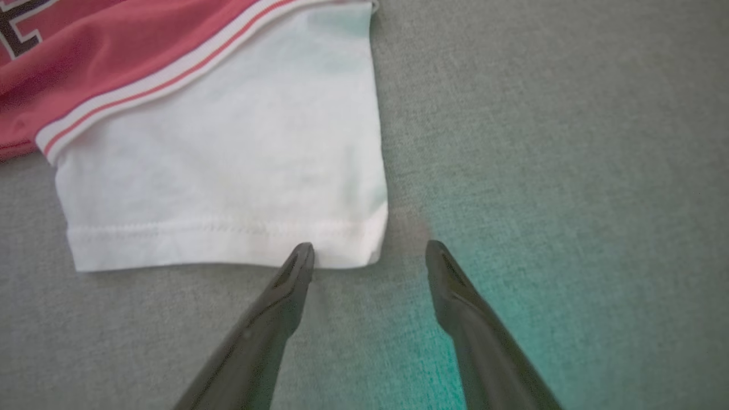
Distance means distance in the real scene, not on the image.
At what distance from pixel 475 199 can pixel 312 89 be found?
0.279 ft

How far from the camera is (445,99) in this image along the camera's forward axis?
0.121 meters

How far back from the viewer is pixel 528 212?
4.15 inches

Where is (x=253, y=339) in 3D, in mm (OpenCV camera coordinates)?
(-27, 27, 68)

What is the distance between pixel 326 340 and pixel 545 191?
100mm

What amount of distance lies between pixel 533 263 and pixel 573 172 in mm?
40

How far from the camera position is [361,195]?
0.110 metres

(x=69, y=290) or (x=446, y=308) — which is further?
(x=69, y=290)

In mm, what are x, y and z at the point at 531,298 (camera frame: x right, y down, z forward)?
(59, 25, 99)

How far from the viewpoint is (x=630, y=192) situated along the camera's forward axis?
104 mm

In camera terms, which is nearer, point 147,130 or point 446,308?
point 446,308

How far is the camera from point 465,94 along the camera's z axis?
120mm

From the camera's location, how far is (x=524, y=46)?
126 mm

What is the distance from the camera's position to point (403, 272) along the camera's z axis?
10.4cm

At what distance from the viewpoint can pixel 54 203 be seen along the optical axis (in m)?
0.120

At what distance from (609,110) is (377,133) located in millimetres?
98

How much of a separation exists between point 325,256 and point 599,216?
10.4 centimetres

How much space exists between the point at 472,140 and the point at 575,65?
0.203 ft

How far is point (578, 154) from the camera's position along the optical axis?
4.32 inches

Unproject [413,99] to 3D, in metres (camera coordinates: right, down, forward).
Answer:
(0.021, -0.056, 0.122)
